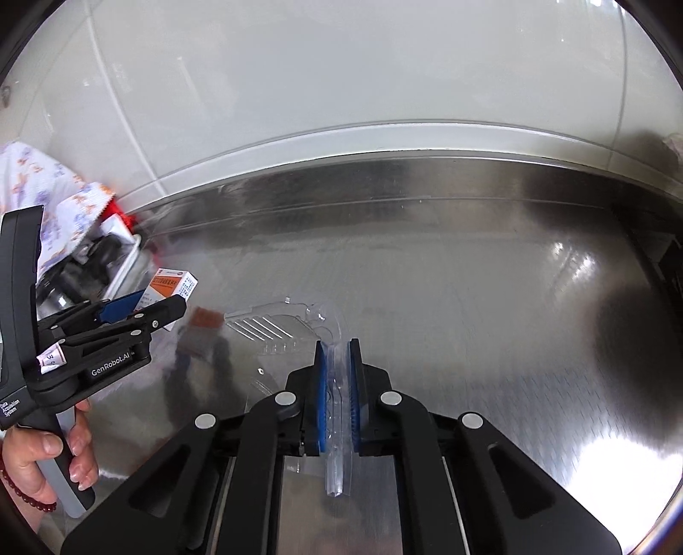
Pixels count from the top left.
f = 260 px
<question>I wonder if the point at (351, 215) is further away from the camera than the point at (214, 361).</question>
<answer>Yes</answer>
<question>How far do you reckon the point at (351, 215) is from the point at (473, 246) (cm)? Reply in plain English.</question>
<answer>approx 12.0 cm</answer>
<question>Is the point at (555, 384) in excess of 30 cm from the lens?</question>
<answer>No</answer>
